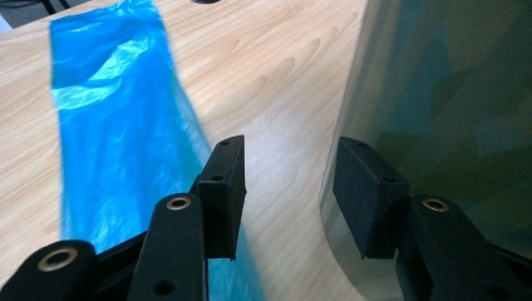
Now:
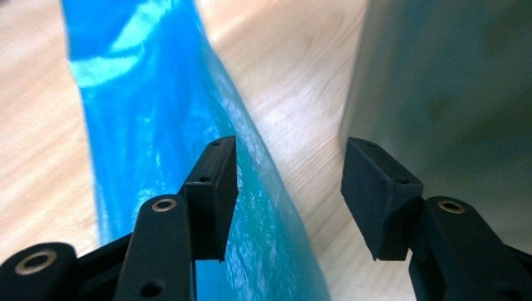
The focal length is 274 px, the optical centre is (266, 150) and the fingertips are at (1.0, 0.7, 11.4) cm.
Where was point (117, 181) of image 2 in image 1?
[85, 194]
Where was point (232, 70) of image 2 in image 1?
[196, 102]
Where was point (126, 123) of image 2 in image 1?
[98, 142]
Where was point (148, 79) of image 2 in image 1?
[122, 106]
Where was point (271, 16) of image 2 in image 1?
[233, 60]
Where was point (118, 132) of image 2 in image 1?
[91, 150]
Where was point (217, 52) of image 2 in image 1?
[183, 86]
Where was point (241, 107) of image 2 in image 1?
[199, 131]
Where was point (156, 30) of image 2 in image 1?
[133, 66]
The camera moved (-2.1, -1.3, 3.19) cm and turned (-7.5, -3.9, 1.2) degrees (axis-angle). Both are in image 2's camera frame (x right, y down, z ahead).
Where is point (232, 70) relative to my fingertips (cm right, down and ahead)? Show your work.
Match in image 1: (196, 102)
Lens distortion: small
Corrected for the turn = (196, 102) rotated by (7.5, 3.9, -1.2) degrees = (212, 66)
Parallax in x = 212 − 232 = -20 px
Pixels from centre = 212 − 266 = -54 px
Depth = (focal length × move right − pixels from centre × move ahead) ÷ parallax = (274 × (-2.1) − (-54) × 3.19) ÷ (-20) = (-575.4 − (-172.26)) ÷ (-20) = -403.14 ÷ (-20) = 20.2 cm
Right of the camera = (x − centre x) × depth ÷ focal length = (232 − 266) × 20.2 ÷ 274 = -2.5 cm
Down from the camera = (y − centre y) × depth ÷ focal length = (70 − 150) × 20.2 ÷ 274 = -5.9 cm
Offset = (right, down, depth) − fingertips = (-2.5, -5.9, 20.2) − (1.0, 0.7, 11.4) = (-3.5, -6.6, 8.8) cm
Between the fingers? no
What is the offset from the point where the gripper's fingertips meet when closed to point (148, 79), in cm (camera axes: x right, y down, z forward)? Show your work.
Match in image 1: (122, 106)
Lens distortion: small
Corrected for the turn = (122, 106) rotated by (7.5, 3.9, -1.2) degrees = (140, 73)
Parallax in x = 140 − 148 = -8 px, too small to triangulate
Depth by eye ≈ 20.7 cm
Right of the camera = (x − centre x) × depth ÷ focal length = (148 − 266) × 20.7 ÷ 274 = -8.9 cm
Down from the camera = (y − centre y) × depth ÷ focal length = (79 − 150) × 20.7 ÷ 274 = -5.4 cm
Offset = (right, down, depth) − fingertips = (-8.9, -5.4, 20.7) − (1.0, 0.7, 11.4) = (-9.9, -6.1, 9.3) cm
Between the fingers? no
